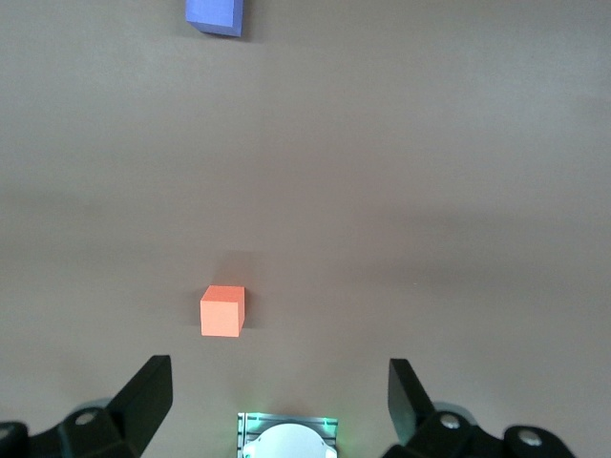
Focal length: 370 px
Check the distance from my fingertips to the orange block. Tell me briefly.
=> roughly 0.45 meters
